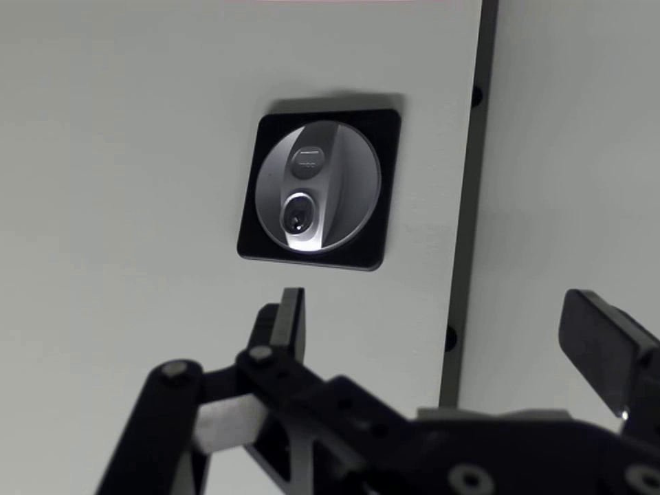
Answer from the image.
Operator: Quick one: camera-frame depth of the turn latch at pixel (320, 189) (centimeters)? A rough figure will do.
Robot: roughly 25 centimeters
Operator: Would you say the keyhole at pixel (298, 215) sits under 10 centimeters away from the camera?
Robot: no
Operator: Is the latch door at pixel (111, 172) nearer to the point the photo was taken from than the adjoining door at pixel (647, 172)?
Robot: no
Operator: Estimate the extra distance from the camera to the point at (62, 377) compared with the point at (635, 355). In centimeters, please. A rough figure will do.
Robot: roughly 21 centimeters
